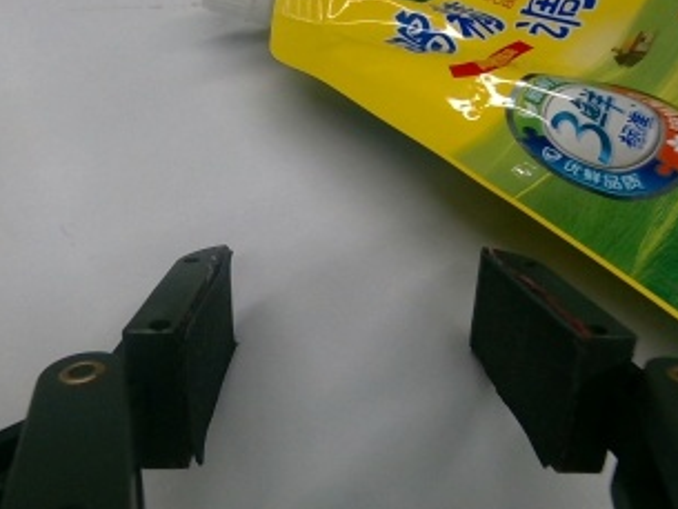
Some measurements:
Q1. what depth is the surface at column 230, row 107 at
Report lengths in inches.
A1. 5.6 in

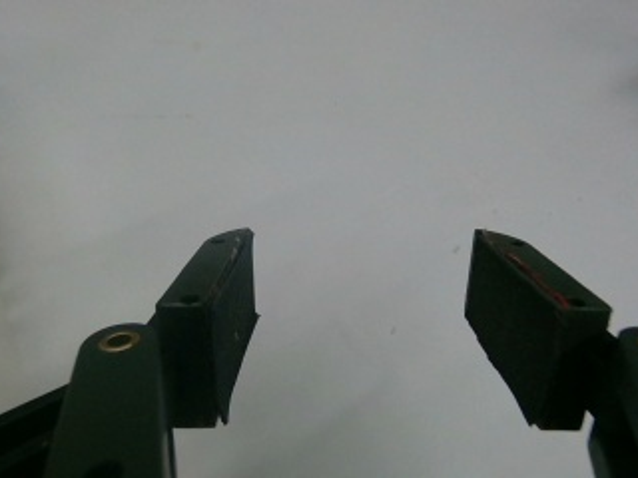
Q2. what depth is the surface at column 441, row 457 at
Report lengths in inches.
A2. 5.7 in

